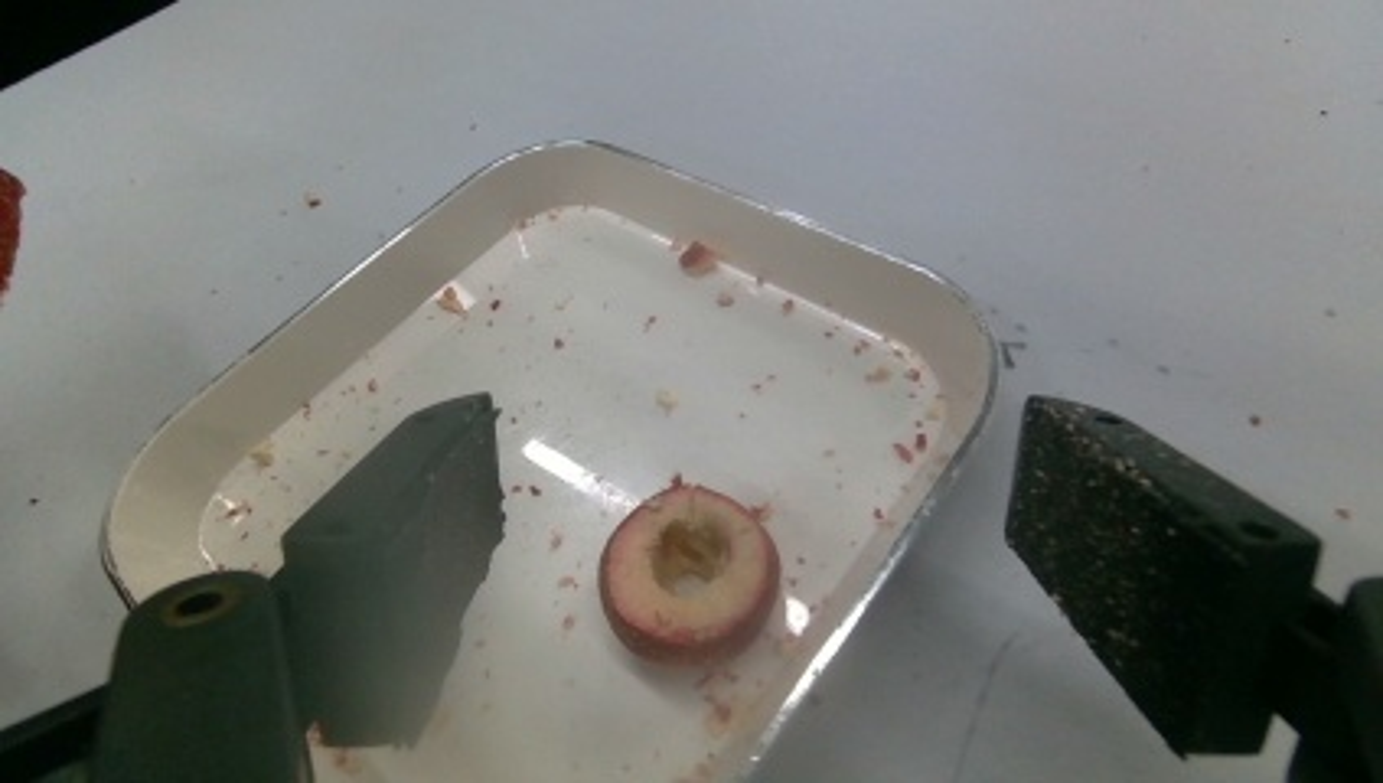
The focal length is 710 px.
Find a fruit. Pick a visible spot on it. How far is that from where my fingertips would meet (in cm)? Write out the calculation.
Where the fingertips would meet: pixel (747, 431), depth ≈ 11.2 cm
Fruit: pixel (689, 559), depth ≈ 12.0 cm
Forward = object depth - fingertip depth = 12.0 - 11.2 = 0.8 cm
Right of the fingertips ≈ -0.9 cm
Down from the fingertips ≈ 2.2 cm
Distance = √(forward² + right² + down²) = √(0.8² + (-0.9)² + 2.2²) = 2.5 cm
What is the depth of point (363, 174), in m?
0.24
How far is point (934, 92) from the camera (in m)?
0.21
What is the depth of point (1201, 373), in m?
0.14
